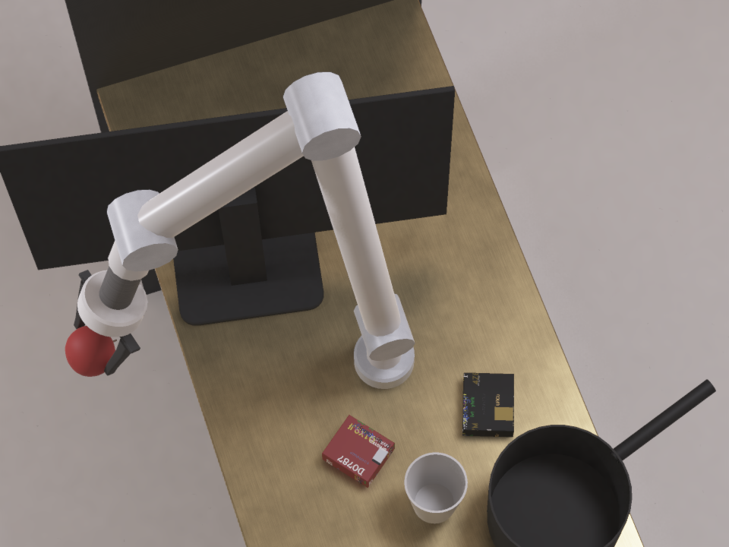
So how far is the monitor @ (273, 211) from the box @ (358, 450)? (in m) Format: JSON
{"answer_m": 0.37}

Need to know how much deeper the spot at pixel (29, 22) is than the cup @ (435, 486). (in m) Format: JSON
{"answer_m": 1.28}

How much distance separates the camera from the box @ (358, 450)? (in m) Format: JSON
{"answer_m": 2.90}

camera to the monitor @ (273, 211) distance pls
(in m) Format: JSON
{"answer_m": 2.88}

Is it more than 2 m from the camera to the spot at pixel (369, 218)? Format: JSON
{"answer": true}

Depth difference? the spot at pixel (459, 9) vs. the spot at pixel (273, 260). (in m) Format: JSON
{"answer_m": 1.14}

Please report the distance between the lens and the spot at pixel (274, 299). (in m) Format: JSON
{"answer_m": 3.02}

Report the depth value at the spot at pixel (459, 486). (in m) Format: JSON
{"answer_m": 2.85}

